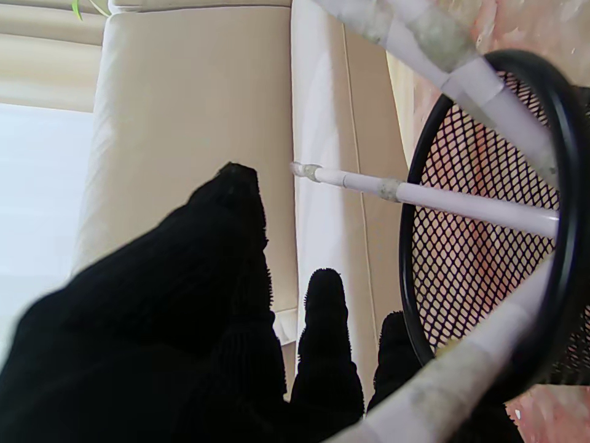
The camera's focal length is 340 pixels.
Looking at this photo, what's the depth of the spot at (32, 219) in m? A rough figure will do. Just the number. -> 0.35
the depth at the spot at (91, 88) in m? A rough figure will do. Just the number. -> 0.40
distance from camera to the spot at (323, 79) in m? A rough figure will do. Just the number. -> 0.43
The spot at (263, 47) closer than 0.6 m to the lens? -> Yep
